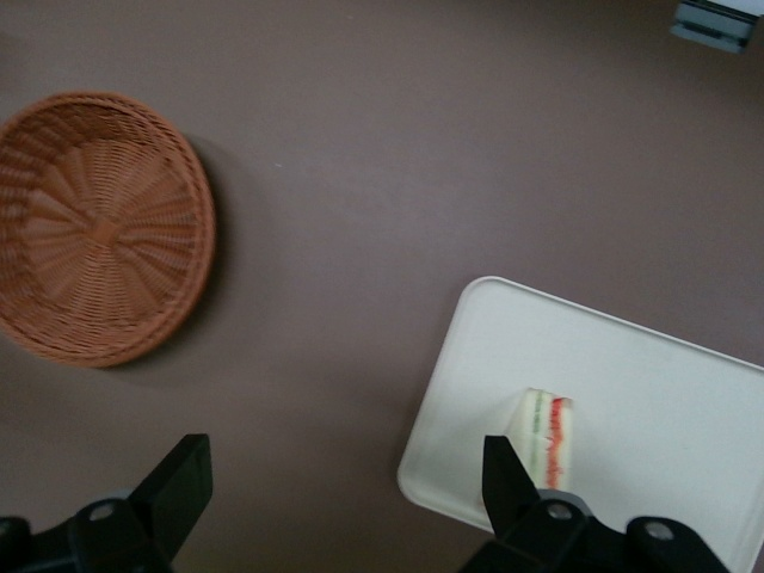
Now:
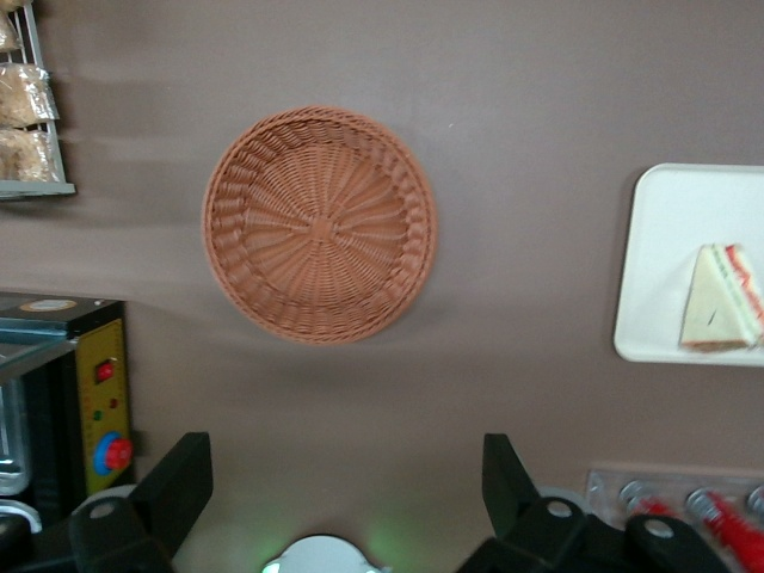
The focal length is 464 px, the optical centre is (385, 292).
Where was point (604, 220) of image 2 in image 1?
[421, 321]
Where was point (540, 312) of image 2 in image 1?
[323, 407]
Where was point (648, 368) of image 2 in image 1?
[436, 520]
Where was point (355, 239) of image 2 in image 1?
[136, 254]
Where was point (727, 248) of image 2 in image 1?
[555, 400]
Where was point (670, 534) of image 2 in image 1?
on the gripper
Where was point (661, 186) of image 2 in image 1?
[495, 302]
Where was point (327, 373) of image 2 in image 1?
[68, 400]
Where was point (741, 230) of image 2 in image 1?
[575, 385]
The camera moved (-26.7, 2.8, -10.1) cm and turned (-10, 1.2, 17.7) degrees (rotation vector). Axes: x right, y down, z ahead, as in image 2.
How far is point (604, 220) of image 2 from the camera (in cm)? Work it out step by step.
Match in image 1: (421, 321)
Lens distortion: small
With the camera's turn undone = (421, 321) rotated by (10, -1.2, -17.7) degrees = (406, 230)
Parallax in x = 406 - 604 = -198 px
Pixels from centre = 406 - 385 = 21 px
Depth = (focal length * move right - pixels from centre * move ahead) / parallax = (464 * (-26.7) - 21 * (-10.1)) / (-198) = (-12388.8 - (-212.1)) / (-198) = -12176.7 / (-198) = 61.5 cm
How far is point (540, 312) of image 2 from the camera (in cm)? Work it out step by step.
Match in image 1: (323, 407)
Lens distortion: small
With the camera's turn undone = (323, 407) rotated by (10, -1.2, -17.7) degrees = (340, 340)
Parallax in x = 340 - 540 = -200 px
Pixels from centre = 340 - 385 = -45 px
Depth = (focal length * move right - pixels from centre * move ahead) / parallax = (464 * (-26.7) - (-45) * (-10.1)) / (-200) = (-12388.8 - 454.5) / (-200) = -12843.3 / (-200) = 64.2 cm
